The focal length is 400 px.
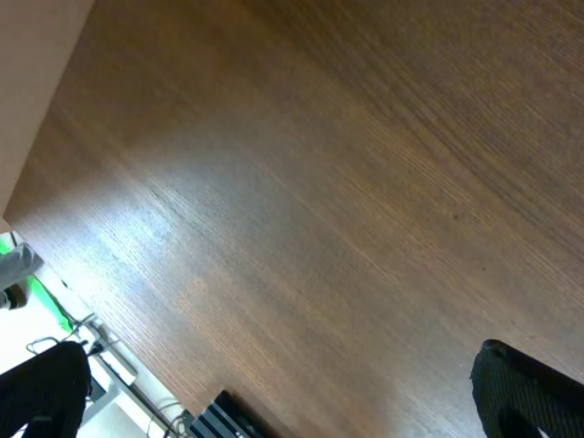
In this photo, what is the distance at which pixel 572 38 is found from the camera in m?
0.271

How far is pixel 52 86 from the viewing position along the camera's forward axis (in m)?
0.430

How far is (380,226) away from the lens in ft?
1.113

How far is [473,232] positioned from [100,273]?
15.88 inches

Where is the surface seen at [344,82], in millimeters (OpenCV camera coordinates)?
(44, -113, 327)

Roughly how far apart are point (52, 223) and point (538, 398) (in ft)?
1.726

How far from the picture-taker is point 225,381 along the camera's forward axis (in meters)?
0.428

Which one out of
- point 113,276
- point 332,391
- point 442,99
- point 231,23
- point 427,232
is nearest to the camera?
point 442,99

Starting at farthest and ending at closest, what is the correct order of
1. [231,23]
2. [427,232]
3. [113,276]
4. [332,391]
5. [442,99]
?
[113,276] → [332,391] → [231,23] → [427,232] → [442,99]

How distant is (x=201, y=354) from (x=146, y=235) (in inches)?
5.68

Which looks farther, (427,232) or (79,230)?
(79,230)

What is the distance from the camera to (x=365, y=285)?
35.3cm

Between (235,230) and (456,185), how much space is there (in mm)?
204

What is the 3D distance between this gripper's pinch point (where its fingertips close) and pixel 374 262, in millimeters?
262

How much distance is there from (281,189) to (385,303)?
0.453ft

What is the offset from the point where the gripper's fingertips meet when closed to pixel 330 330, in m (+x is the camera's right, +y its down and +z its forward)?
(0.038, 0.071, 0.278)

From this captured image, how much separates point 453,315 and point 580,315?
3.56 inches

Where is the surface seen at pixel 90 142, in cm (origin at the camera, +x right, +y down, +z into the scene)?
(-22.2, -8.4, 43.1)

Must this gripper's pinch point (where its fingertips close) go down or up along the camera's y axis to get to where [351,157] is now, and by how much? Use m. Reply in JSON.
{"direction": "up", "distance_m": 0.086}

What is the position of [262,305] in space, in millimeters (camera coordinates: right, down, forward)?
(-30, 87, 394)

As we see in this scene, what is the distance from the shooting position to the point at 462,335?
13.07 inches

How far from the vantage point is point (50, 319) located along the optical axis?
5.668 ft

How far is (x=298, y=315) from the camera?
0.382m

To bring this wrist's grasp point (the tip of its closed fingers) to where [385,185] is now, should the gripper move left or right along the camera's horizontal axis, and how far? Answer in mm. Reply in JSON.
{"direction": "right", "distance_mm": 80}

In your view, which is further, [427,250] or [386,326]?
[386,326]

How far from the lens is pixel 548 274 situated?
302 mm

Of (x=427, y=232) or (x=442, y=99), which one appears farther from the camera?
(x=427, y=232)
